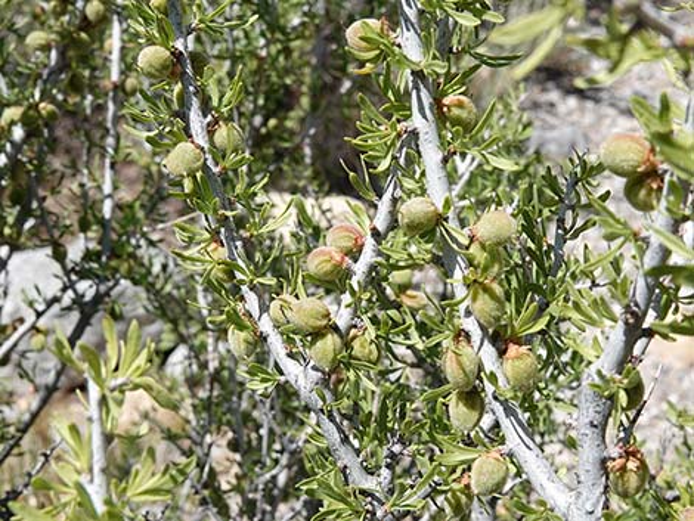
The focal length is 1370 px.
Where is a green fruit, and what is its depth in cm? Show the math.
Location: (628, 155)
Edges: (601, 149), (656, 161)
Apparent span = √((656 − 601)² + (161 − 149)²) = 56 px
True span ≈ 1.3 cm
Distance = focal length × true span / apparent span = 1370 × 1.3 / 56 = 31.8 cm
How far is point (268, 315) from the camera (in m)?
0.392
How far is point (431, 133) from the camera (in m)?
0.365
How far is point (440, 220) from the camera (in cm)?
35.7
